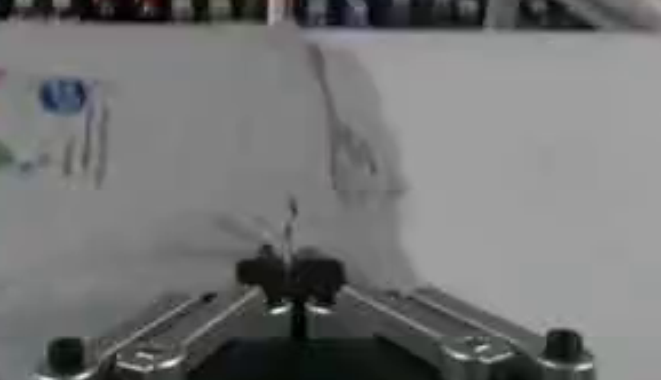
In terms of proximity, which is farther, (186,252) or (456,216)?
(456,216)

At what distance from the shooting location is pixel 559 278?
14.77 inches

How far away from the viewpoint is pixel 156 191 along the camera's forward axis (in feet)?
1.331

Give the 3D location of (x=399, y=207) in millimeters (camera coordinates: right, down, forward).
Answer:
(36, 8, 417)

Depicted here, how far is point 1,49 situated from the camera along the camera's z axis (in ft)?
1.811

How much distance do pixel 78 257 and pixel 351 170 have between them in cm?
16.6

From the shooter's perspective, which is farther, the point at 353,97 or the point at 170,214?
the point at 353,97

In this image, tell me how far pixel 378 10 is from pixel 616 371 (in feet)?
3.917

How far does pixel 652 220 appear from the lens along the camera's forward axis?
1.410ft

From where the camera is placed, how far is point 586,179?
462 mm

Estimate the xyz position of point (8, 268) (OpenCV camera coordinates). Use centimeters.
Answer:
(-14.7, 3.6, 33.9)

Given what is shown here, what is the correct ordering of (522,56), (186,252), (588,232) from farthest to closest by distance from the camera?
(522,56), (588,232), (186,252)

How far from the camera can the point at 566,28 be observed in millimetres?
1500

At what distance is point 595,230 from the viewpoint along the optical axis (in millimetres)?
415

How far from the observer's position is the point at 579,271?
1.255ft

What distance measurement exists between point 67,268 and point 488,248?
205 millimetres

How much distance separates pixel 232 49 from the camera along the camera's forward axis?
0.587m

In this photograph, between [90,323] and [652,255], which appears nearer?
[90,323]

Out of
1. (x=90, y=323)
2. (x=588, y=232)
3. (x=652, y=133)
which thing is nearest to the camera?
(x=90, y=323)

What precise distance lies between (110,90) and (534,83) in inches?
12.39

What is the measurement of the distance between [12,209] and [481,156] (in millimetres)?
275

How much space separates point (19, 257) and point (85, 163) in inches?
3.51

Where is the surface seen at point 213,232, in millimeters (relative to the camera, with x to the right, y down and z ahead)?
(-59, 21, 379)
